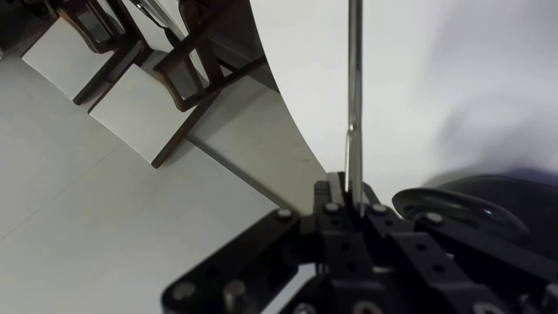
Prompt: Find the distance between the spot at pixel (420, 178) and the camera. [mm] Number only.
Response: 358

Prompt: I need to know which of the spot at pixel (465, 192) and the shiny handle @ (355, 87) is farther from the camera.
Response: spot at pixel (465, 192)

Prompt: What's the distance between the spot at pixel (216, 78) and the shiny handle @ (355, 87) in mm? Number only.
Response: 1258

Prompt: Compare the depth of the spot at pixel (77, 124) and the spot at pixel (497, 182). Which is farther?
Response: spot at pixel (77, 124)

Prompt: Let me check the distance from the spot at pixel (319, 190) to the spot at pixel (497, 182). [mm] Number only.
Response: 204

